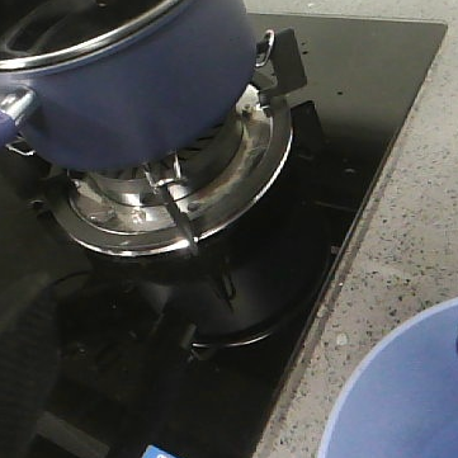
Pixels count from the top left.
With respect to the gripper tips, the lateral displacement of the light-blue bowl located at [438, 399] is 3 inches right.
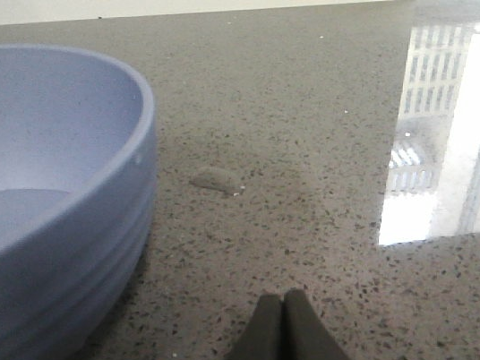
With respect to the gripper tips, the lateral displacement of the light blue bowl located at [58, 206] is 2 inches left.
